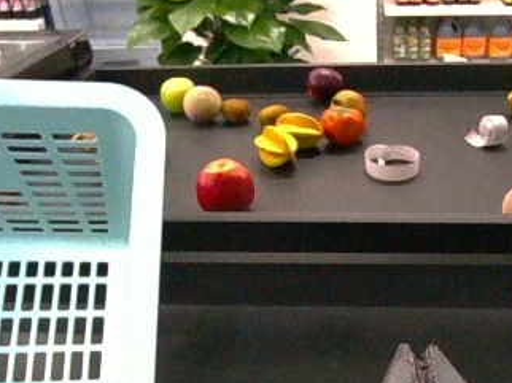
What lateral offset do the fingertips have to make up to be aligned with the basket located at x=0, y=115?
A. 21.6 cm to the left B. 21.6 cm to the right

A.

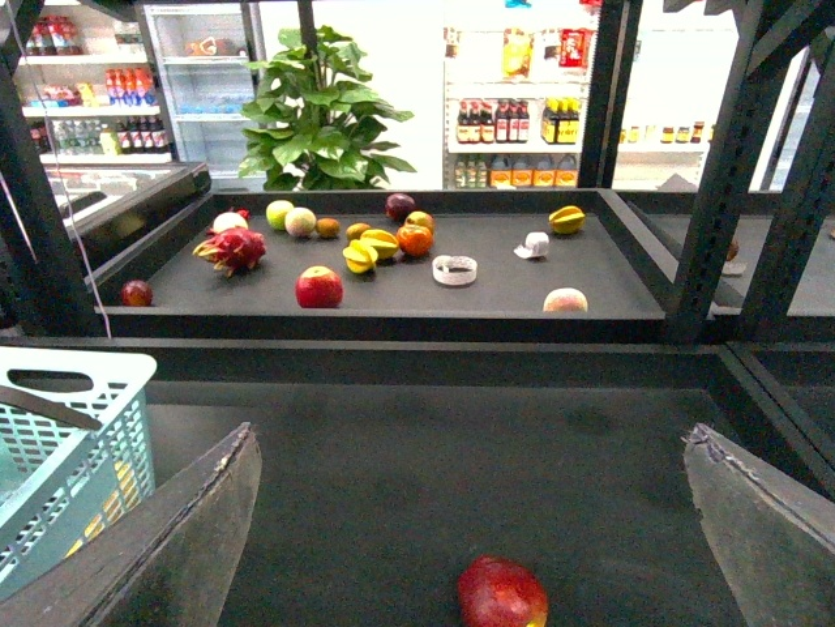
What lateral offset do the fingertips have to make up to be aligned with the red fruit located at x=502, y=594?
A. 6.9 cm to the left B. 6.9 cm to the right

B.

